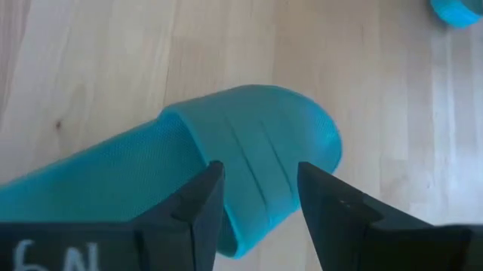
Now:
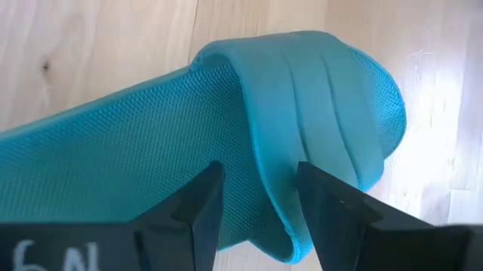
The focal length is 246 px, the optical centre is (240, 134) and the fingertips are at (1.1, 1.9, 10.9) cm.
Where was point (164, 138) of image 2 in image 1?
[140, 173]
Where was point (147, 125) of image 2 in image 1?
[127, 165]
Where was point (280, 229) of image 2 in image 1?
[230, 236]
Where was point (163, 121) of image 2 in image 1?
[139, 162]
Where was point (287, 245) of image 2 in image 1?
[233, 247]
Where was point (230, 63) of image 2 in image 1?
[182, 121]
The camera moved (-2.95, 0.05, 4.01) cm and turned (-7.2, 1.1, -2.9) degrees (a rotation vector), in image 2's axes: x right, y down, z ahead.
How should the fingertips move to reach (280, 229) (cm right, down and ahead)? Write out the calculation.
Same point in image 1: (230, 236)
Lens distortion: small
Corrected for the turn = (230, 236) rotated by (7.2, -1.1, 2.9) degrees = (222, 201)
Parallax in x = 222 - 280 = -58 px
Pixels from centre = 222 - 240 = -18 px
Depth = (focal length * move right - pixels from centre * move ahead) / parallax = (246 * (-2.95) - (-18) * 4.01) / (-58) = (-725.7 - (-72.18)) / (-58) = -653.52 / (-58) = 11.3 cm
Right of the camera = (x - centre x) * depth / focal length = (280 - 240) * 11.3 / 246 = 1.8 cm
Down from the camera = (y - centre y) * depth / focal length = (229 - 134) * 11.3 / 246 = 4.4 cm
Offset = (right, down, depth) - fingertips = (1.8, 4.4, 11.3) - (1.1, 1.9, 10.9) = (0.7, 2.5, 0.4) cm
Would the fingertips close on that exact spot? no
